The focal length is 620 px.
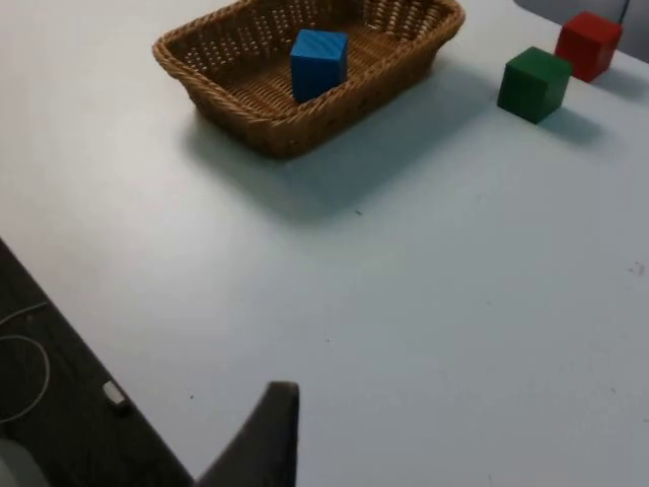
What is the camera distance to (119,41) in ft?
2.429

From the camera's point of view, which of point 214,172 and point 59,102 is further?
point 59,102

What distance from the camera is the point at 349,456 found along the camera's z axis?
15.83 inches

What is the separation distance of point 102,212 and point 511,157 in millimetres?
387

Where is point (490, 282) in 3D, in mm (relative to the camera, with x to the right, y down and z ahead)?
(135, 17, 501)

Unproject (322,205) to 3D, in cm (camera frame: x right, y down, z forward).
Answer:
(-0.1, -5.1, 55.9)

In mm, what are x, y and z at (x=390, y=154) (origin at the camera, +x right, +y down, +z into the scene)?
(66, -105, 608)

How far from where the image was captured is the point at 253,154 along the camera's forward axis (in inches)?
23.81

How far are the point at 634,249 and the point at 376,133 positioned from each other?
262mm

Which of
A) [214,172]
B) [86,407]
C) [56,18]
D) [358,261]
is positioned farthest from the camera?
[86,407]

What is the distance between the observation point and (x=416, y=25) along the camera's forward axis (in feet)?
2.324

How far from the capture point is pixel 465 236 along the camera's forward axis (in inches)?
21.05

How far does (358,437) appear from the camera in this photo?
411 mm

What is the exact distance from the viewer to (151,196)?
56.4 centimetres

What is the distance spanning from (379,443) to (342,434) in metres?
0.025

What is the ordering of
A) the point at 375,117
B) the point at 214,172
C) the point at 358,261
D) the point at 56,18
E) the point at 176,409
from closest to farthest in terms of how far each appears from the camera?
the point at 176,409, the point at 358,261, the point at 214,172, the point at 375,117, the point at 56,18

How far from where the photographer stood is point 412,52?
2.016 feet

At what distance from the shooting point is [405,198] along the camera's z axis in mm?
566

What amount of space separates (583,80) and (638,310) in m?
0.326

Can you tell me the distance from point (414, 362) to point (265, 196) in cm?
21.4

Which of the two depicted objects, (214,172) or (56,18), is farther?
(56,18)

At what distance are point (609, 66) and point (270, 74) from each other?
391 mm

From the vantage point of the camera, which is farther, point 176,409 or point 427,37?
point 427,37
